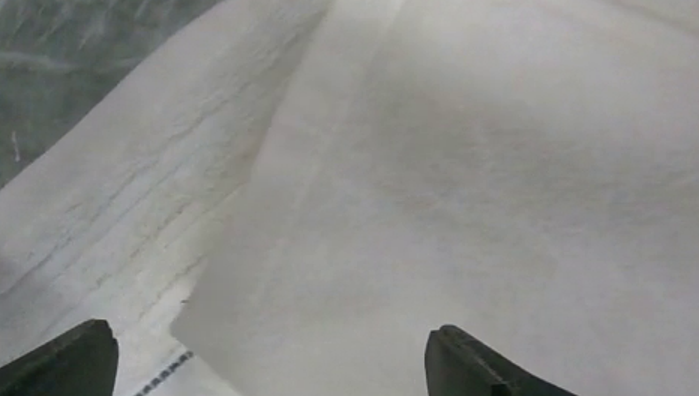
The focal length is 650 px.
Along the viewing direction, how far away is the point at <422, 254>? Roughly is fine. approx. 18 centimeters
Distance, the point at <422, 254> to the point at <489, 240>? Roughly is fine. approx. 2 centimeters
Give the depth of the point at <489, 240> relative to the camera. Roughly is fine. approx. 19 centimeters
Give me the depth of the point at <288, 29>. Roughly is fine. approx. 18 centimeters
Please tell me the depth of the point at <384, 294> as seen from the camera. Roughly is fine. approx. 19 centimeters
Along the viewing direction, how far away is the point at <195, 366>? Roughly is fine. approx. 18 centimeters
